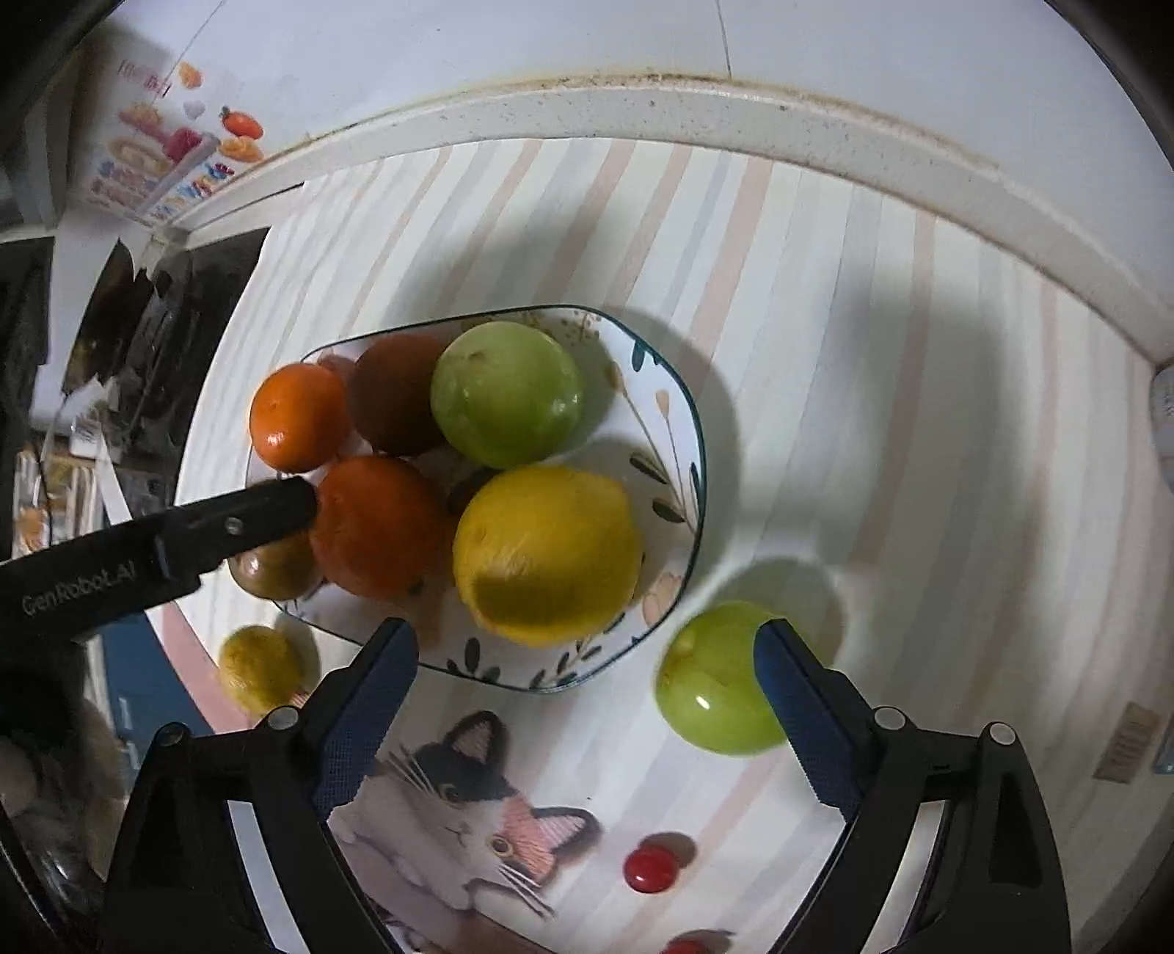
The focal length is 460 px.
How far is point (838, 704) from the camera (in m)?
0.073
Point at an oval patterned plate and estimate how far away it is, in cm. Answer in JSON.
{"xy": [637, 435], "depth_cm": 17.6}
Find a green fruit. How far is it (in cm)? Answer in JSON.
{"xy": [507, 389], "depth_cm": 14.1}
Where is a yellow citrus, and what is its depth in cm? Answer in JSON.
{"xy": [548, 548], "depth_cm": 13.2}
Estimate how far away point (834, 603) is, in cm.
15.7
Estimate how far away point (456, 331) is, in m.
0.191
